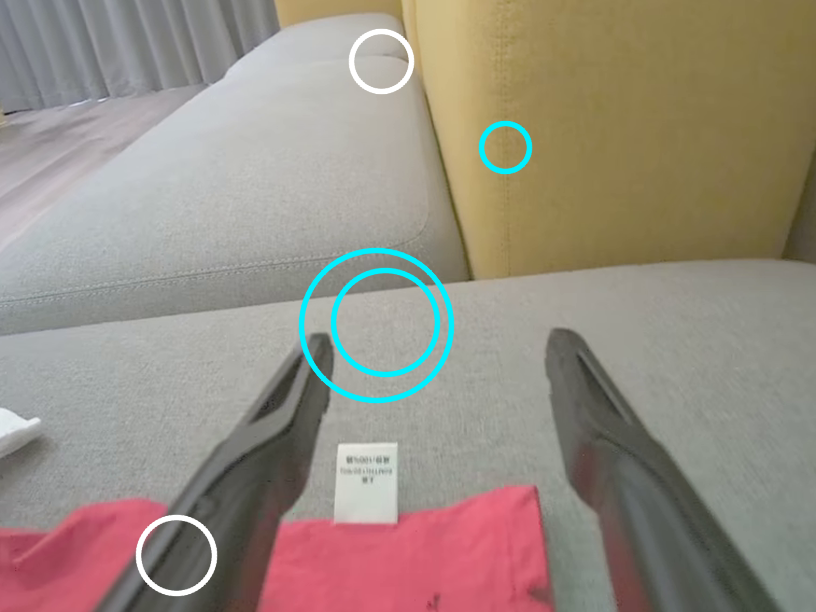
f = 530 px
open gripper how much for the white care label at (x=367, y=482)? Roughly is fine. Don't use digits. three centimetres
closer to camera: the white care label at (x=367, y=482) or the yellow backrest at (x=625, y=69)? the white care label
